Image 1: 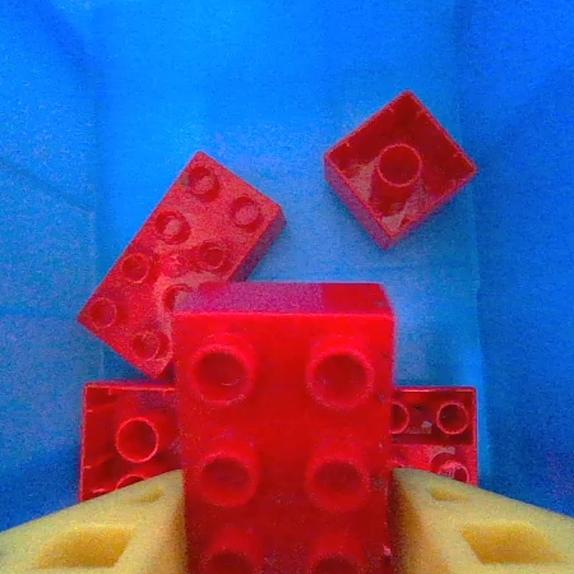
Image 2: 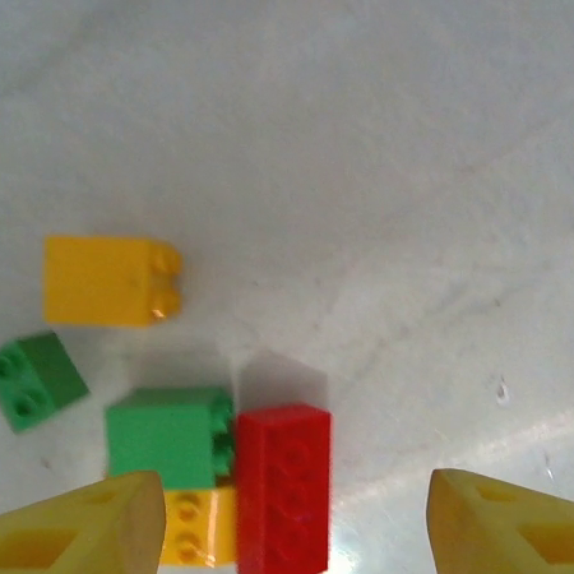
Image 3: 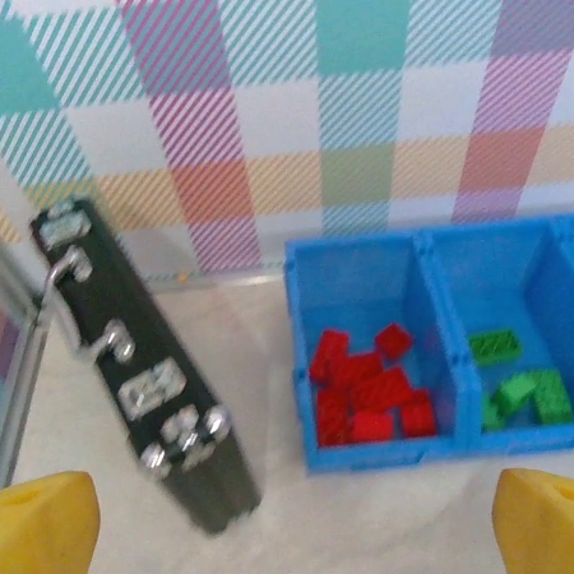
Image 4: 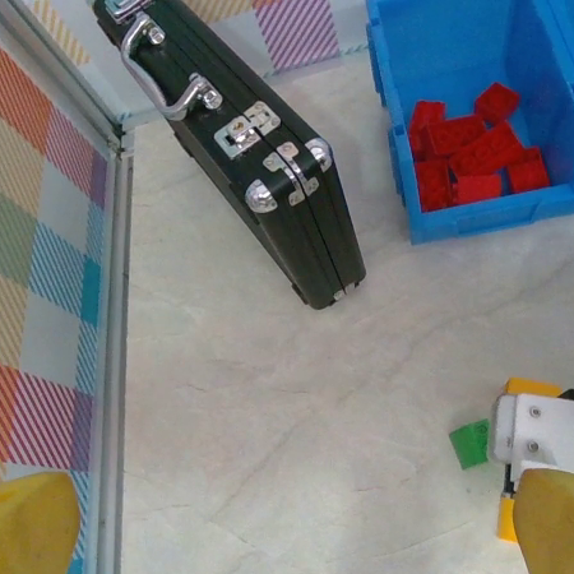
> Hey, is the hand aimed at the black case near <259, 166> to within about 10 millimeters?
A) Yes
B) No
B)
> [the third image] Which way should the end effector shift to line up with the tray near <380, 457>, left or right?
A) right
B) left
A)
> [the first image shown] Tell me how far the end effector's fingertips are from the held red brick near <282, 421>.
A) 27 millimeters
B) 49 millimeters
A)
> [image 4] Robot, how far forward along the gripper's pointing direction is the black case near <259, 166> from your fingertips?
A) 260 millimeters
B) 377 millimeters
A)
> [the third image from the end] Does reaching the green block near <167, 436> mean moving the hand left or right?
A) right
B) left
B)
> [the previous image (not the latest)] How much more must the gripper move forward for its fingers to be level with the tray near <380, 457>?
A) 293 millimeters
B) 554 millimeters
A)
